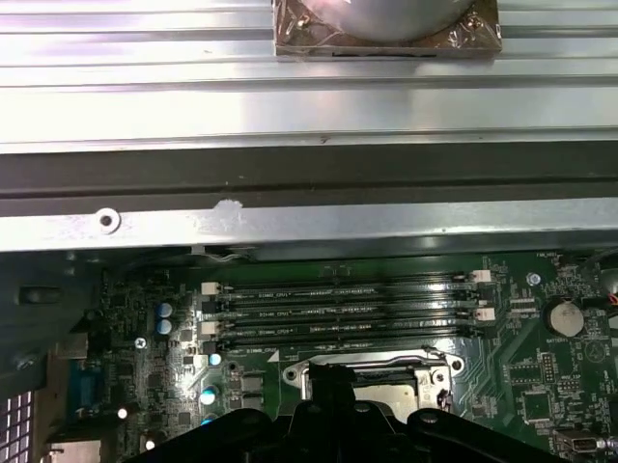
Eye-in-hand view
> Depth estimate for the socket near x=372, y=377, please.
211 millimetres
> Guess how far point x=255, y=60 is from the lens.
258 millimetres
> I want the one farther from the camera, point x=216, y=214 or point x=244, y=437.
point x=244, y=437
> Of point x=75, y=334 and point x=194, y=295, which one is farther from the camera?
point x=194, y=295
